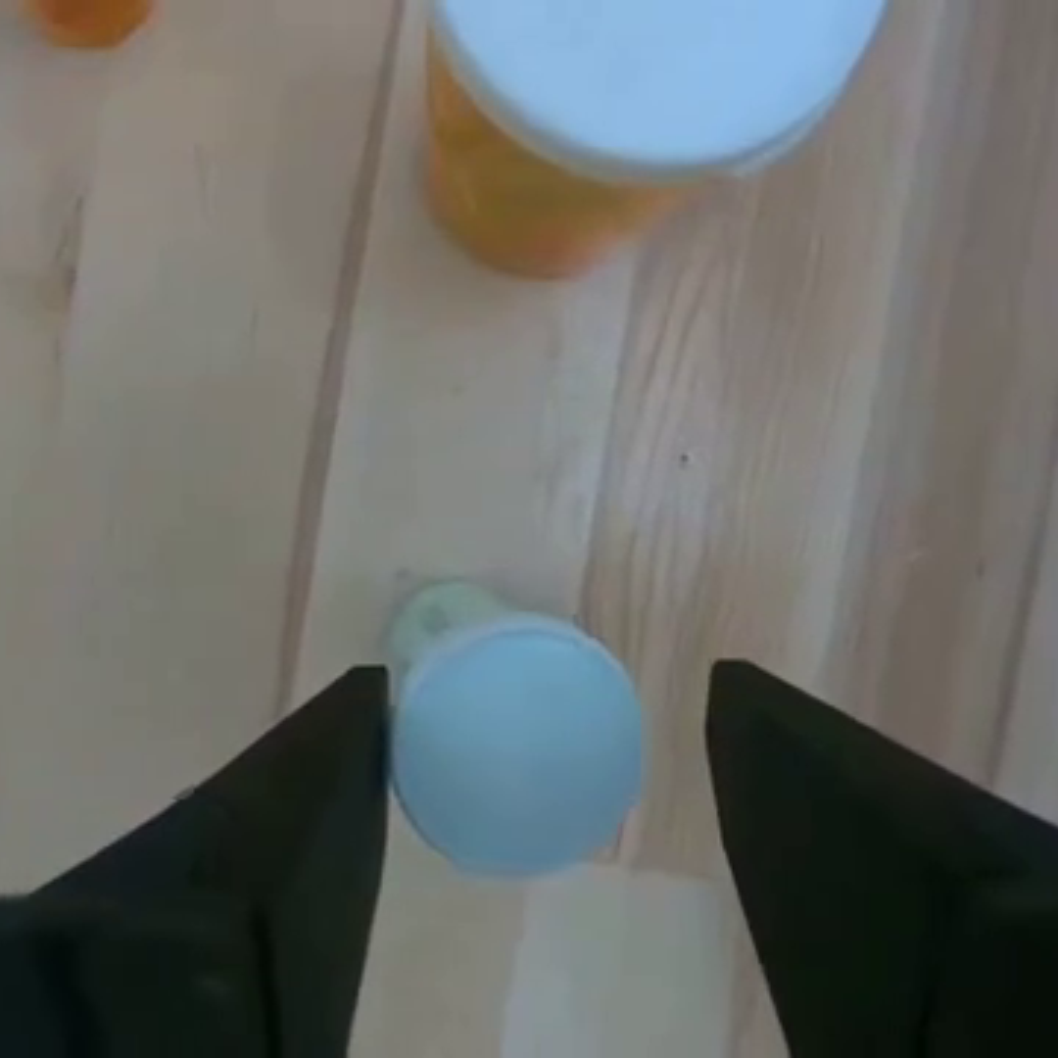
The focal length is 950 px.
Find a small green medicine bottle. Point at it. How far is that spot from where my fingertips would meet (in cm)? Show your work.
Where the fingertips would meet: pixel (524, 695), depth ~ 10.9 cm
Small green medicine bottle: pixel (512, 736), depth ~ 9.4 cm
Forward = object depth - fingertip depth = 9.4 - 10.9 = -1.5 cm
Right of the fingertips ~ -0.3 cm
Down from the fingertips ~ 0.2 cm
Distance = sqrt(forward**2 + right**2 + down**2) = sqrt((-1.5)**2 + (-0.3)**2 + 0.2**2) = 1.5 cm
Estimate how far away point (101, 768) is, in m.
0.153
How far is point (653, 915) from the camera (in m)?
0.161
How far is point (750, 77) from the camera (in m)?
0.088
